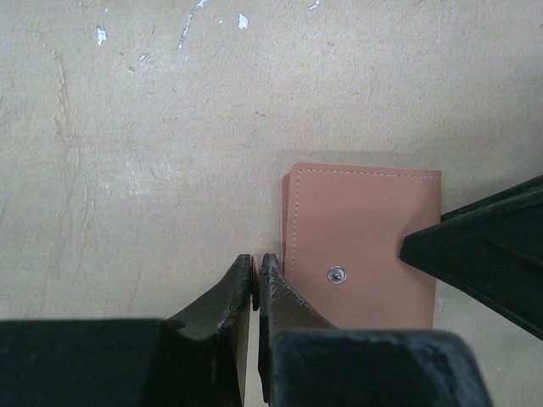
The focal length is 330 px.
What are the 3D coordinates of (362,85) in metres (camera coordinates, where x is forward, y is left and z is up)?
(0.167, -0.044, 0.062)

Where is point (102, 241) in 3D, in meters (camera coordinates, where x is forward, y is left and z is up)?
(0.172, 0.091, -0.018)

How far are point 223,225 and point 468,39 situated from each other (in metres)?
0.157

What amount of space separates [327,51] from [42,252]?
18.1cm

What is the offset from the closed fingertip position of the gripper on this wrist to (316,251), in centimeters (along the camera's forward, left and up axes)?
(1.2, -2.8, 0.3)

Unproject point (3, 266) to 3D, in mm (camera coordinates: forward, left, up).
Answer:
(172, 144, -32)

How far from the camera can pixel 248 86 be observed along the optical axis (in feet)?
0.546

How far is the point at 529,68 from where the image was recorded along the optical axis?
168mm

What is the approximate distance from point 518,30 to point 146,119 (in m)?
0.195

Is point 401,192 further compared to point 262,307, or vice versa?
point 401,192

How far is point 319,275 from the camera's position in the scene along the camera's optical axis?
161 mm

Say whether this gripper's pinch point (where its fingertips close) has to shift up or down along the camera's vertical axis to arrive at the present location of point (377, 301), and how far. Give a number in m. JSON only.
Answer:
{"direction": "down", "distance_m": 0.022}

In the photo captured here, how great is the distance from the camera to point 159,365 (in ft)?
0.106

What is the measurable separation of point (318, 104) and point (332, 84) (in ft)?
0.040

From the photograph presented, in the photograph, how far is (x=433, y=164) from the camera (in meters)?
0.171

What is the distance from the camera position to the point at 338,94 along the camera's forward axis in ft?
0.550

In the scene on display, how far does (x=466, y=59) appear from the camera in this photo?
0.548ft

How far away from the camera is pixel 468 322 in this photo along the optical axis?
0.179 meters

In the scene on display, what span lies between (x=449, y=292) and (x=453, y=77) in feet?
0.371

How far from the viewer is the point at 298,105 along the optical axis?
6.60 inches

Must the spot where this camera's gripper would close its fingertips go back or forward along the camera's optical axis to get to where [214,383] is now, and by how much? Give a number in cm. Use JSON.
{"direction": "back", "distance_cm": 9.3}

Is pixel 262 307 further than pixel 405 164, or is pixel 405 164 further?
pixel 405 164

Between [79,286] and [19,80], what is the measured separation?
0.359 feet

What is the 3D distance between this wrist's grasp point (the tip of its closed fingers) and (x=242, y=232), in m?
0.029

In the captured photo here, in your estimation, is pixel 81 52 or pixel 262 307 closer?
pixel 262 307
